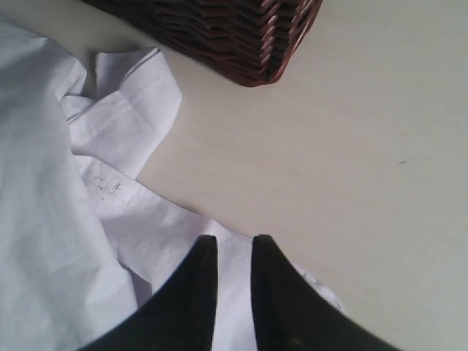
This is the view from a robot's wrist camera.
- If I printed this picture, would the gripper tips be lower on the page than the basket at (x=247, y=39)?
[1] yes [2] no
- 1
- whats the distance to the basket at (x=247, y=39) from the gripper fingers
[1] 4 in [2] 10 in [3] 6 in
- 3
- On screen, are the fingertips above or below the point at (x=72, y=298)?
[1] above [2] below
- 1
